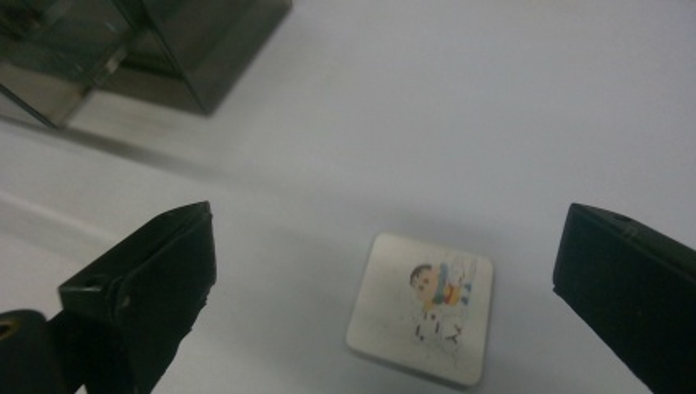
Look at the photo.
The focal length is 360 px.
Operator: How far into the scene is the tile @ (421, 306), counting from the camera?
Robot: 16.3 cm
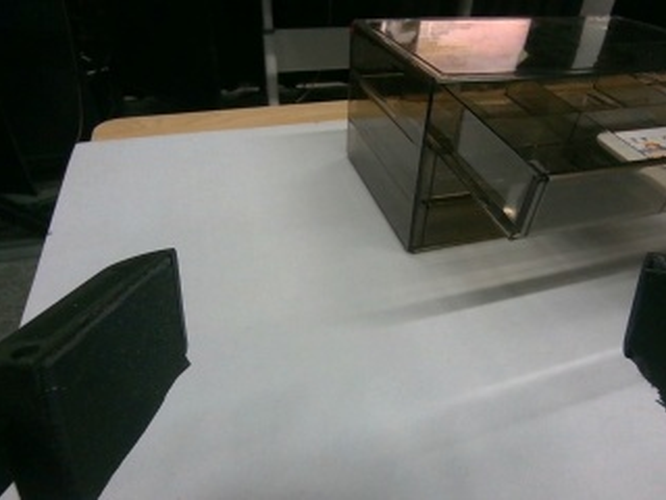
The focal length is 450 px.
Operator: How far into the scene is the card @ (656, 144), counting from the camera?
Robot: 22.1 cm
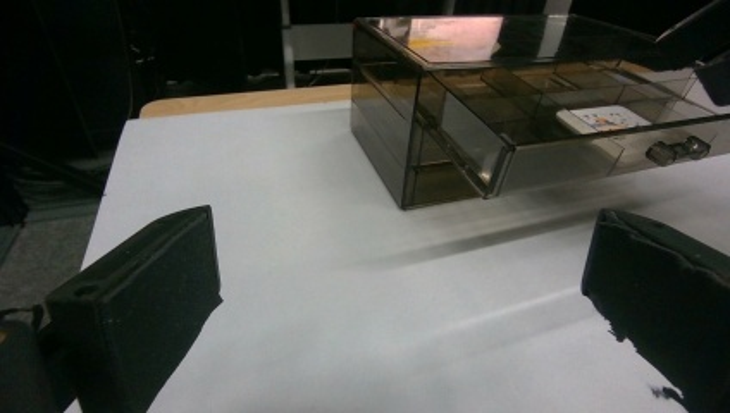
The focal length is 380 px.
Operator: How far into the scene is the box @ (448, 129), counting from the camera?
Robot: 21.5 cm
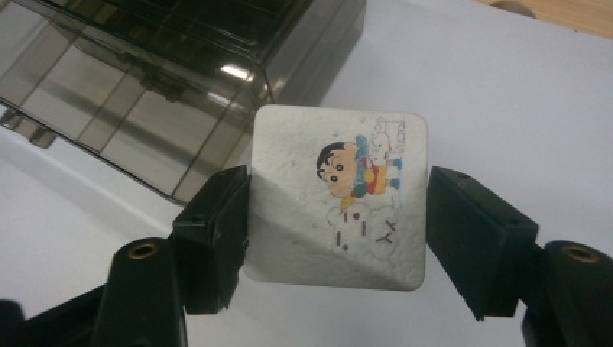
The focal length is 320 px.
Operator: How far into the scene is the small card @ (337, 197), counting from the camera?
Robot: 8.6 cm
